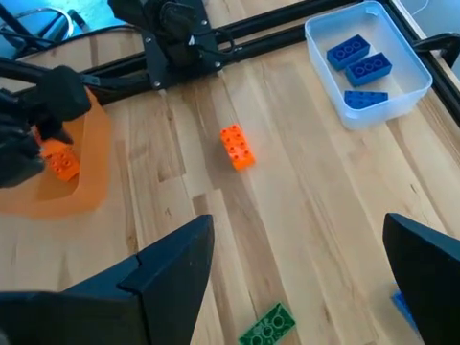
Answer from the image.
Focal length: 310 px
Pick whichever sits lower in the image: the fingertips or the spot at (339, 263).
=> the spot at (339, 263)
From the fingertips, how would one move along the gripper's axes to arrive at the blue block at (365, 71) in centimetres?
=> 13.4 to the right; 3.5 up; 41.1 forward
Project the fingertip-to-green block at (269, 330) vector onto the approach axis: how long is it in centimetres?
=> 17.5
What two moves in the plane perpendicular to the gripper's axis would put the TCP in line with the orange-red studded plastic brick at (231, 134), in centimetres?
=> 7.2 to the left; 5.3 down
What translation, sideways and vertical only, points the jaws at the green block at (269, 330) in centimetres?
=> 1.4 to the left; 23.9 down
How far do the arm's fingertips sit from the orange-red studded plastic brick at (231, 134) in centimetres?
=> 36.8
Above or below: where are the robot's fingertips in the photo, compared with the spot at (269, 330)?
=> above
